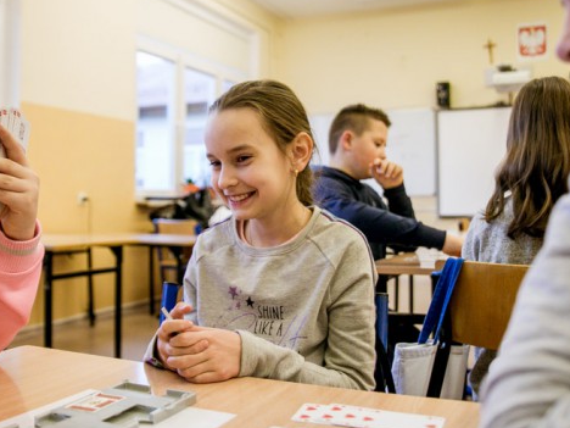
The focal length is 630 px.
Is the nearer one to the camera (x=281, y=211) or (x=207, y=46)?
(x=281, y=211)

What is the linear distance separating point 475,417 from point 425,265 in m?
1.96

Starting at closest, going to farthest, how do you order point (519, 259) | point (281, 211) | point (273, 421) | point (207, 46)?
point (273, 421) < point (281, 211) < point (519, 259) < point (207, 46)

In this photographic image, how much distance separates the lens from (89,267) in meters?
4.65

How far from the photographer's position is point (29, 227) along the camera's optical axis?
3.57 ft

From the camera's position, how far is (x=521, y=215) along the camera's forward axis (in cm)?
198

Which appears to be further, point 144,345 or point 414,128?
point 414,128

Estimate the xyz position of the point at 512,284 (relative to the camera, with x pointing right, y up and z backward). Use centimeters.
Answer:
(50, -15, -139)

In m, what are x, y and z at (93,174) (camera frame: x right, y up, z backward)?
(-1.62, 0.33, -5.26)

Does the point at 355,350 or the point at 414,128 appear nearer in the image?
the point at 355,350

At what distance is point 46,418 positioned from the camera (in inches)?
31.1

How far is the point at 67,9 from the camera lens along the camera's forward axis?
4887 millimetres

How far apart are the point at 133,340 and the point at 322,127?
4.58 metres

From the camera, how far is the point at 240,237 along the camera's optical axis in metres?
1.45

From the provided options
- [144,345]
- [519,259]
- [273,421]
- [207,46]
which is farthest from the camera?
[207,46]

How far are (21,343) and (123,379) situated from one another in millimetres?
3683

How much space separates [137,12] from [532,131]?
466 cm

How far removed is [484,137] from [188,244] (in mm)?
4705

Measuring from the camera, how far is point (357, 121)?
3.24 m

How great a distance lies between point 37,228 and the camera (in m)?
1.13

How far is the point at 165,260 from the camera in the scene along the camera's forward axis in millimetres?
5948

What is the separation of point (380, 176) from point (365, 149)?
0.51ft

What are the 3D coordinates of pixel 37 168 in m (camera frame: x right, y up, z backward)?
(-1.88, 0.34, -4.71)
